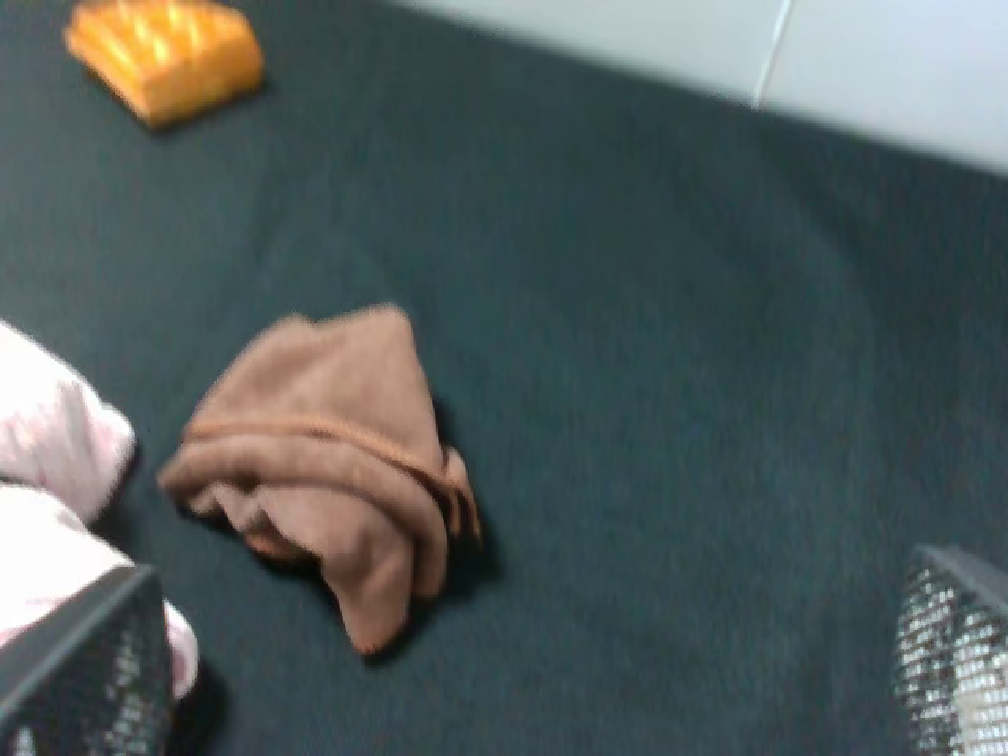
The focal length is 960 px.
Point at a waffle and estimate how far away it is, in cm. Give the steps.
Pixel: (161, 57)
Edge pixels: (84, 64), (263, 64)
Apparent size = 263 − 84 = 179 px
Real size ≈ 10.6 cm
Distance from the camera = focal length × real size / apparent size = 960 × 10.6 / 179 = 56.8 cm
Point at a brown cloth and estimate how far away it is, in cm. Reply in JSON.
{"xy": [322, 449], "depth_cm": 38.0}
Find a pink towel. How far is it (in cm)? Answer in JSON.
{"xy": [48, 473], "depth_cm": 37.1}
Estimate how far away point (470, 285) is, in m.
0.510
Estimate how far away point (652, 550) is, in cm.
42.2
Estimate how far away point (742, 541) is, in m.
0.429
